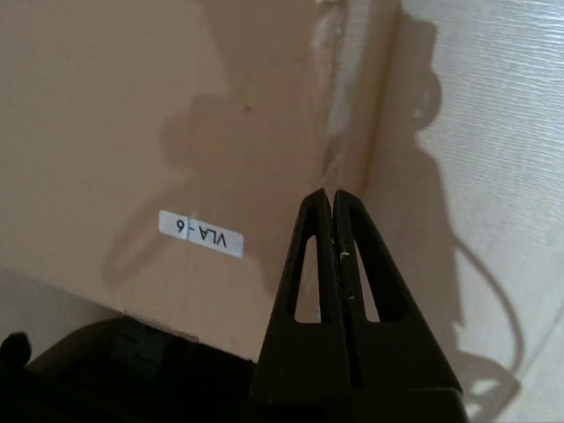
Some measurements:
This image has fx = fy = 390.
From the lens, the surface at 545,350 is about 12.8 in away.
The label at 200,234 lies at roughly 6.2 in from the camera.
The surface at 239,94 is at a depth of 5.4 in.
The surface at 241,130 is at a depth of 5.5 in.
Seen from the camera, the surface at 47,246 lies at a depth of 7.5 in.
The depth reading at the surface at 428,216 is 12.2 in.
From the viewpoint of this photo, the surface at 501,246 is 11.8 in away.
